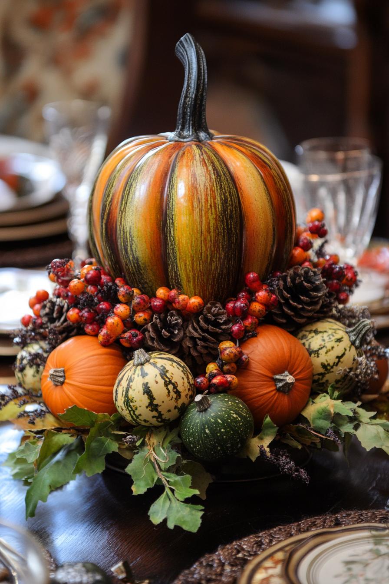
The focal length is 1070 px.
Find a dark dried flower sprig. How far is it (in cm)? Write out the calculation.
Pixel: (284, 463)
Edges: (259, 446), (308, 480)
Size in pixels = sqrt((308 - 259)^2 + (480 - 446)^2) = 60 px
Real size: about 5.8 cm
Depth = focal length * real size / size in pixels = 1070 * 5.8 / 60 = 103.4 cm
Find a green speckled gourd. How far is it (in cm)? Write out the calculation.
Pixel: (153, 389)
Edges: (116, 406), (190, 372)
Size in pixels = sqrt((190 - 116)^2 + (406 - 372)^2) = 81 px
Real size: about 8.0 cm
Depth = focal length * real size / size in pixels = 1070 * 8.0 / 81 = 105.7 cm
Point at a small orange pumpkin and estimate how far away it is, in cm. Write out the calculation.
Pixel: (275, 376)
Edges: (275, 327), (276, 424)
Size in pixels = sqrt((276 - 275)^2 + (424 - 327)^2) = 97 px
Real size: about 9.9 cm
Depth = focal length * real size / size in pixels = 1070 * 9.9 / 97 = 109.2 cm
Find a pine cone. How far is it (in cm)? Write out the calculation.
Pixel: (301, 298)
Edges: (277, 324), (321, 274)
Size in pixels = sqrt((321 - 277)^2 + (324 - 274)^2) = 67 px
Real size: about 7.2 cm
Depth = focal length * real size / size in pixels = 1070 * 7.2 / 67 = 115.0 cm
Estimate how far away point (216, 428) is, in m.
1.019
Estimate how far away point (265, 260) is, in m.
1.164
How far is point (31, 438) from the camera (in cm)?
109.8
